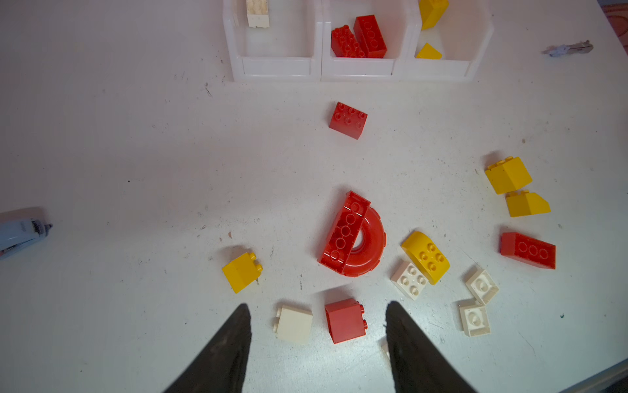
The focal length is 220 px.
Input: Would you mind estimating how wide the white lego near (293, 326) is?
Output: 3.9 cm
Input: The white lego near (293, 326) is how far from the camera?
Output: 25.8 cm
